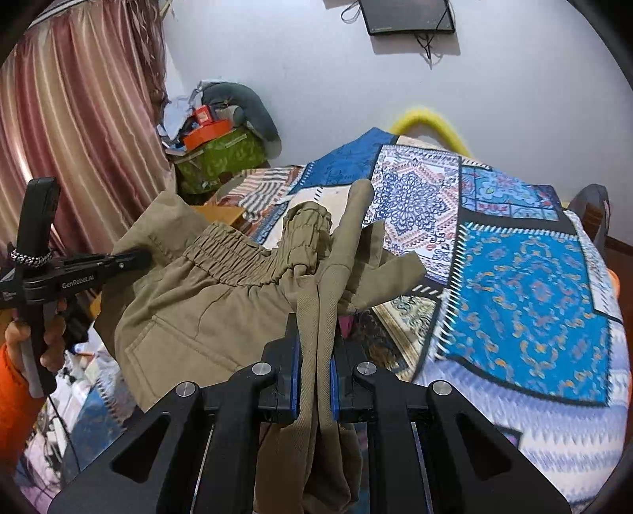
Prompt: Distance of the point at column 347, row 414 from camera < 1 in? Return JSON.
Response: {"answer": false}

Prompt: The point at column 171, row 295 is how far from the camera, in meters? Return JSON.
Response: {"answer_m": 0.198}

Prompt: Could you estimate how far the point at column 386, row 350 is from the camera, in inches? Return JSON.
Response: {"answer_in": 8.1}

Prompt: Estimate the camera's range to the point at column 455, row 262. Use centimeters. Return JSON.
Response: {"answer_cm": 28.8}

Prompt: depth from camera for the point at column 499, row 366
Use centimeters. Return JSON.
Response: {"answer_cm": 15.4}

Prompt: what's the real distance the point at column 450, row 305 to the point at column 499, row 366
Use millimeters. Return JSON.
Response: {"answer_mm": 86}

